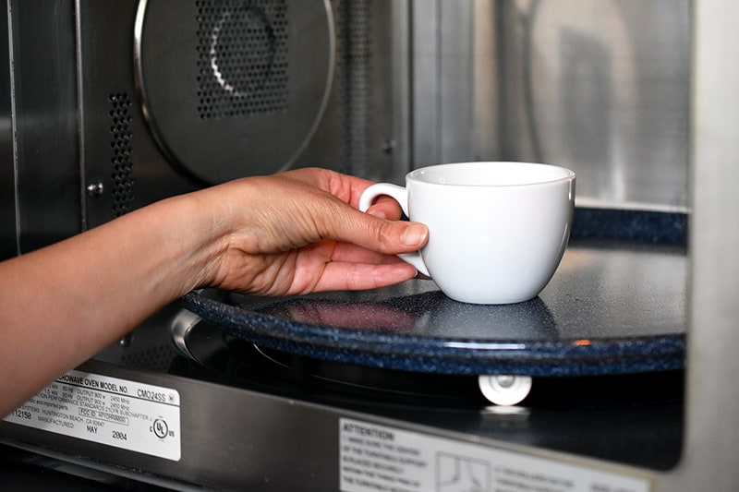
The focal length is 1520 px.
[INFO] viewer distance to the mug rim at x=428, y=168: 87 cm.
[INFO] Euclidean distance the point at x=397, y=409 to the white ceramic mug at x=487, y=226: 11 cm.
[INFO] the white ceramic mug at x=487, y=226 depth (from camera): 79 cm.
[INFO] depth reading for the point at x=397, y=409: 74 cm.
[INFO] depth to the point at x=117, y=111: 91 cm.
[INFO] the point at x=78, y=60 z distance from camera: 89 cm.
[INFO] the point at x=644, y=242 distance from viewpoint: 100 cm.
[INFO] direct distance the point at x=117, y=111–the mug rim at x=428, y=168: 19 cm.
